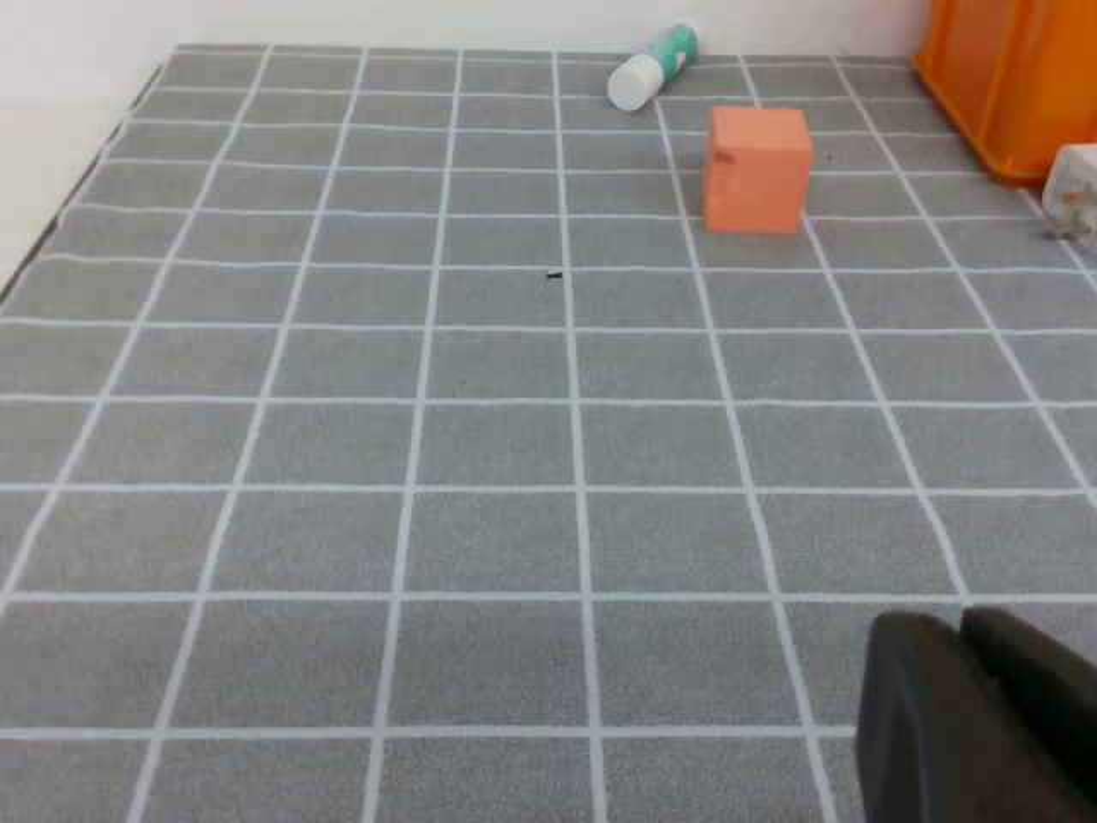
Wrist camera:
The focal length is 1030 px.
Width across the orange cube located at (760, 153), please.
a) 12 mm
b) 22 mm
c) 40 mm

c) 40 mm

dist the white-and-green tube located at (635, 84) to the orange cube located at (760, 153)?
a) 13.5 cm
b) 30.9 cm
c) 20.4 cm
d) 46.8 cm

a) 13.5 cm

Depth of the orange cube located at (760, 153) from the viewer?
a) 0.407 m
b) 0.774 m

a) 0.407 m

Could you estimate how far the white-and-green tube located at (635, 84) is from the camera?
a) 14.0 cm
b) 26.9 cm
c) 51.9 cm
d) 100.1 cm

c) 51.9 cm

